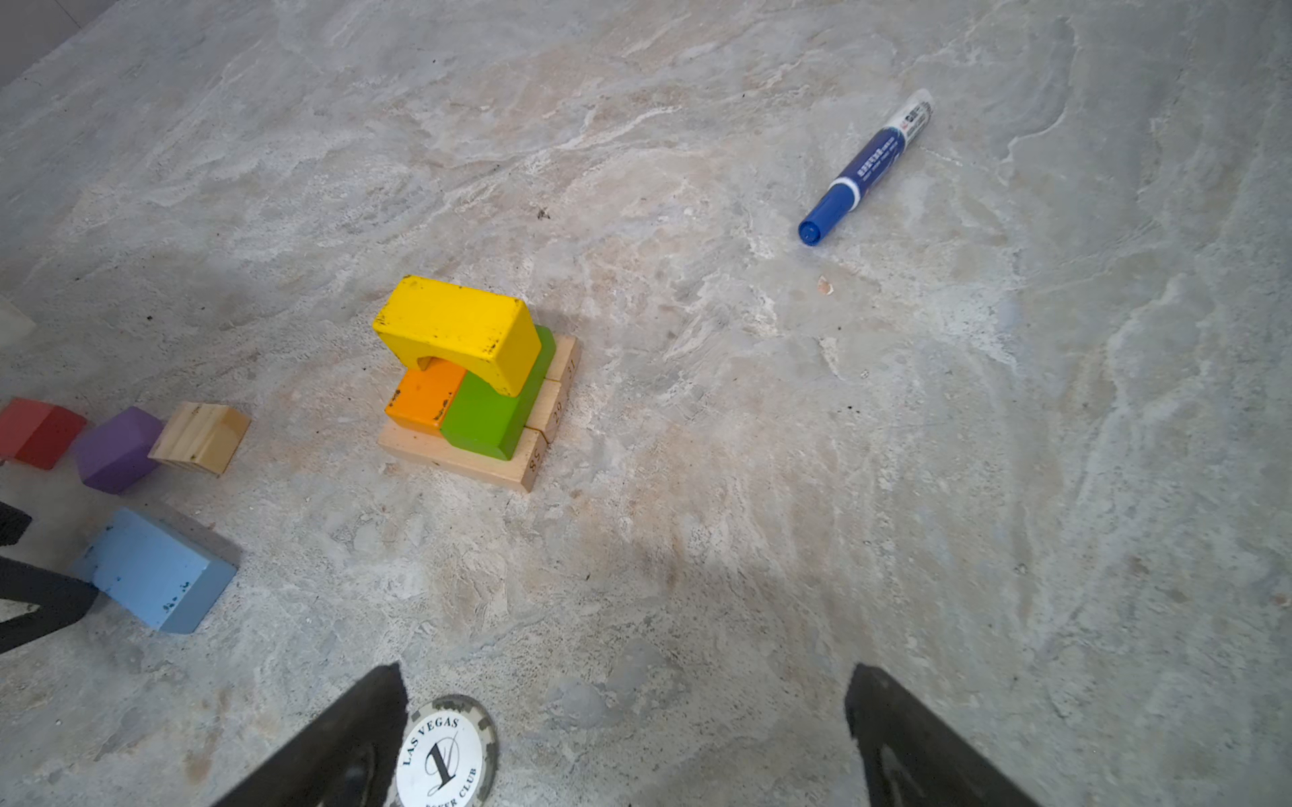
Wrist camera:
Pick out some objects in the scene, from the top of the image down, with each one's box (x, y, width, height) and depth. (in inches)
1. blue marker: [799, 89, 133, 157]; 10.2 in
2. yellow arch block: [373, 276, 167, 121]; 6.9 in
3. green block: [440, 326, 115, 134]; 7.7 in
4. natural wooden block: [546, 334, 35, 52]; 8.7 in
5. orange block: [385, 358, 81, 78]; 8.0 in
6. natural wooden block: [525, 379, 46, 66]; 8.3 in
7. natural wooden block: [149, 402, 101, 73]; 8.8 in
8. purple block: [72, 407, 92, 87]; 8.7 in
9. natural wooden block: [378, 422, 170, 70]; 7.9 in
10. white poker chip: [395, 695, 103, 112]; 6.5 in

